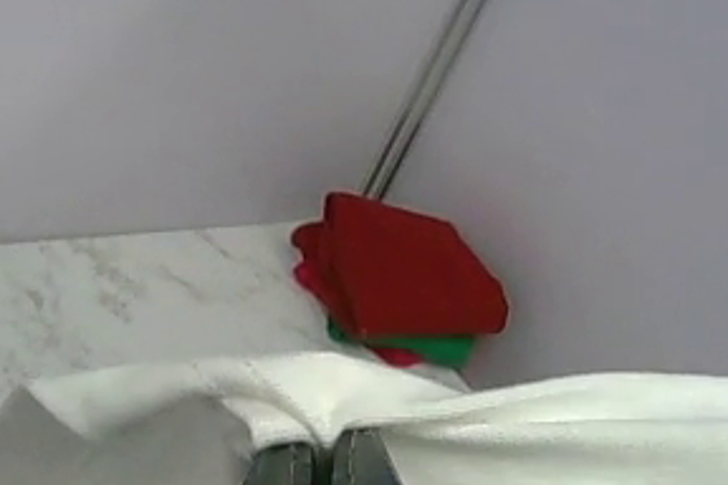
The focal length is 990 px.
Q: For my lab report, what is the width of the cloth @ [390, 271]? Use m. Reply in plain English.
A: The real-world width of the cloth @ [390, 271] is close to 0.213 metres.
